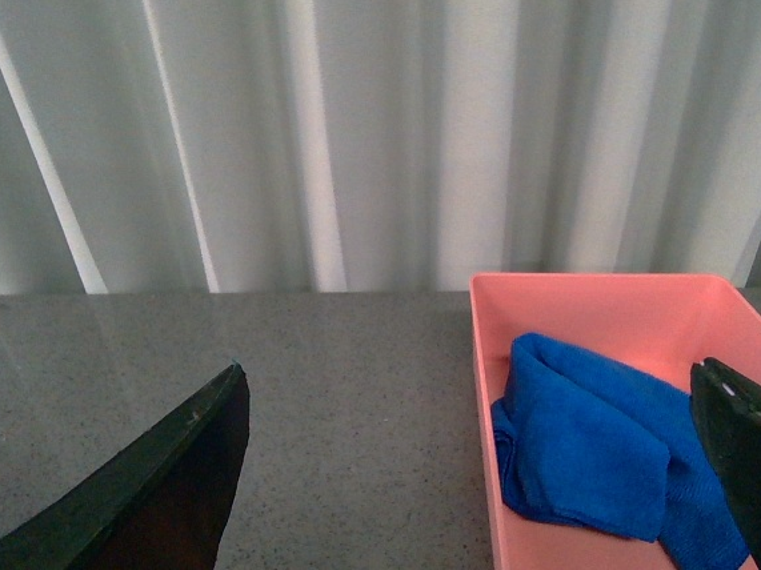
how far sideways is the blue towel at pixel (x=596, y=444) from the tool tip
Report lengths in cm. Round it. For the blue towel at pixel (x=596, y=444): 12cm right.
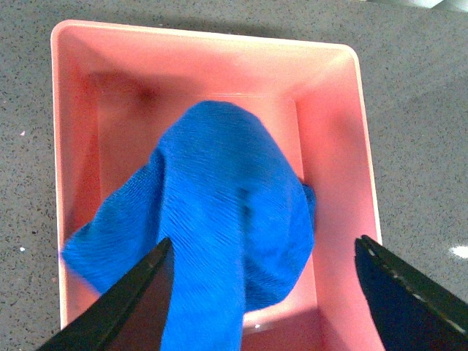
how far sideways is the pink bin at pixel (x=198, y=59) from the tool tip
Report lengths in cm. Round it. For the pink bin at pixel (x=198, y=59): 4cm left.
